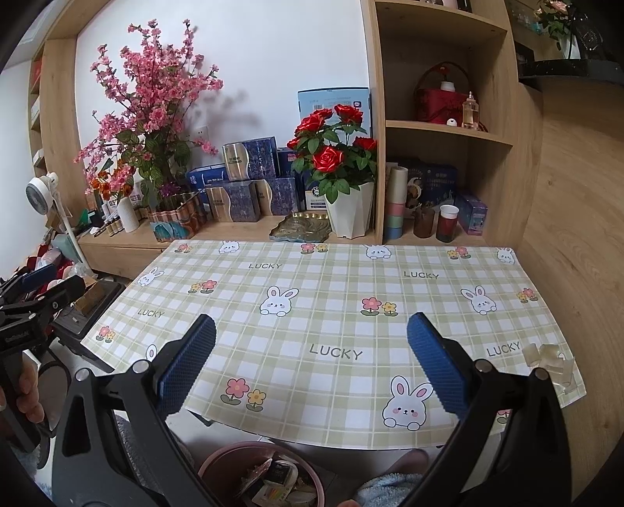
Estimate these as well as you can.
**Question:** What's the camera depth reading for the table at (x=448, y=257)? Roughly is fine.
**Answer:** I'd estimate 24 inches.

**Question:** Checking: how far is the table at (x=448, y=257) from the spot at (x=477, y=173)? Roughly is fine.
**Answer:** Around 16 inches.

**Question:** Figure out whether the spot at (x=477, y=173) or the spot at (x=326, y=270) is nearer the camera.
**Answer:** The spot at (x=326, y=270) is closest.

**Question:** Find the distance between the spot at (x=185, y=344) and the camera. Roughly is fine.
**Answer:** It's 3 inches away.

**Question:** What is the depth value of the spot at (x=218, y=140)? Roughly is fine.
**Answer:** I'd say 40 inches.

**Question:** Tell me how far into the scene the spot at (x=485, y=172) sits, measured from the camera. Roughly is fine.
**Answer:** I'd say 26 inches.

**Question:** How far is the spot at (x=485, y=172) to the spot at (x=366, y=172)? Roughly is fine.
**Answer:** Around 18 inches.

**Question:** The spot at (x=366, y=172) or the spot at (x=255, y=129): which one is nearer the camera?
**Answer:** Pretty sure it's the spot at (x=366, y=172).

